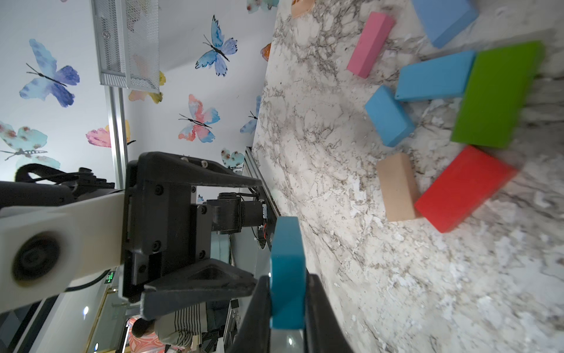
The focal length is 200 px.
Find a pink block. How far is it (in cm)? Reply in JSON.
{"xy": [379, 25], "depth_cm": 21.9}
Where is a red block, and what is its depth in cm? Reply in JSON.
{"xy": [476, 174], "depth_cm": 13.9}
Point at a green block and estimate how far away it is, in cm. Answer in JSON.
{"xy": [504, 69], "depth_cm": 12.8}
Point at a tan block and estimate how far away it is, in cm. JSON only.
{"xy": [398, 185], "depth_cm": 19.1}
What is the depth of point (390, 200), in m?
0.197
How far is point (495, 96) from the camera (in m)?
0.132
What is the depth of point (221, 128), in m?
0.703
